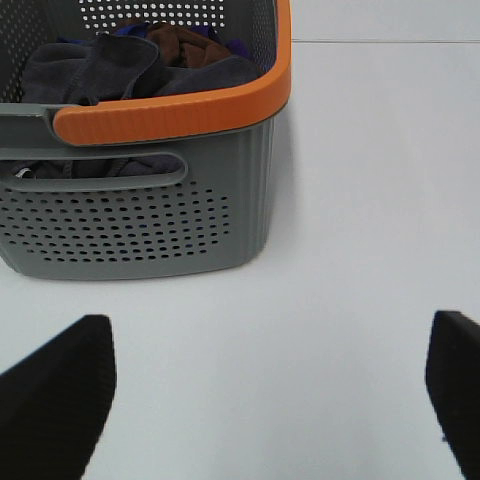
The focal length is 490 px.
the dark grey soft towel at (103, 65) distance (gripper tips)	41 centimetres
